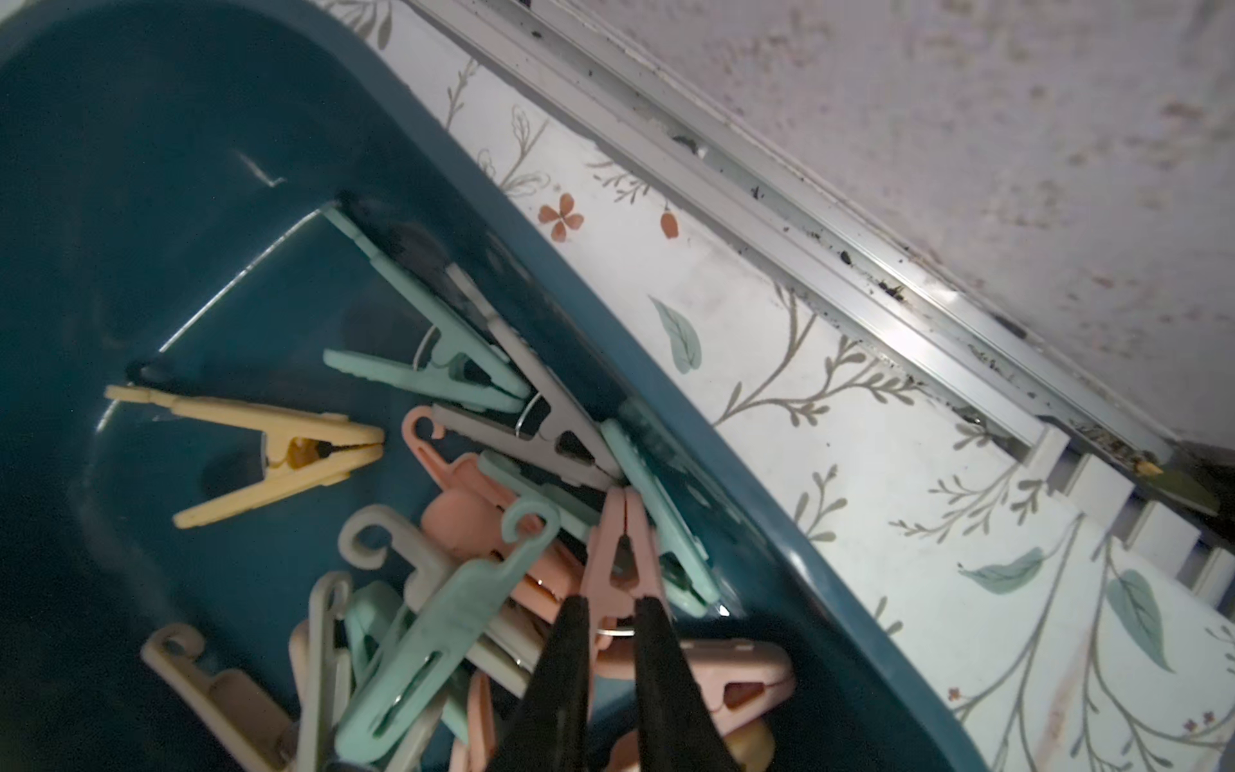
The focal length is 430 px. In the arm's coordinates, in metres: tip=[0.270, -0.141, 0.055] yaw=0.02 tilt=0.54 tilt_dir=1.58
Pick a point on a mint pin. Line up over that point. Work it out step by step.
Mint pin: pixel (662, 536)
Spot straight below the gripper: (614, 600)
Offset right in the picture ≈ 0.013 m
Offset up in the picture ≈ 0.012 m
Picture right, in the arm's axes = (cos(yaw), sin(yaw)) = (cos(0.02), sin(0.02)) = (1.000, 0.020)
Picture up, in the arm's axes = (-sin(yaw), cos(yaw)) = (-0.020, 1.000)
Move = offset right × picture right + offset up × picture up = 0.013 × (1.000, 0.020) + 0.012 × (-0.020, 1.000) = (0.013, 0.012) m
New position = tip + move = (0.270, -0.141) + (0.013, 0.012) = (0.283, -0.129) m
Distance to move = √(0.013² + 0.012²) = 0.018 m
Lined up already (within 0.02 m)? 0.018 < 0.02, so yes
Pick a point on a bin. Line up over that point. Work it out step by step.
Bin: pixel (200, 134)
Spot straight below the gripper: (614, 600)
Offset right in the picture ≈ -0.100 m
Offset up in the picture ≈ 0.104 m
Picture right, in the arm's axes = (cos(yaw), sin(yaw)) = (cos(0.02), sin(0.02)) = (1.000, 0.020)
Picture up, in the arm's axes = (-sin(yaw), cos(yaw)) = (-0.020, 1.000)
Move = offset right × picture right + offset up × picture up = -0.100 × (1.000, 0.020) + 0.104 × (-0.020, 1.000) = (-0.102, 0.102) m
New position = tip + move = (0.270, -0.141) + (-0.102, 0.102) = (0.168, -0.039) m
Distance to move = √((-0.102)² + 0.102²) = 0.144 m
Lined up already (within 0.02 m)? 0.144 ≥ 0.02, so no
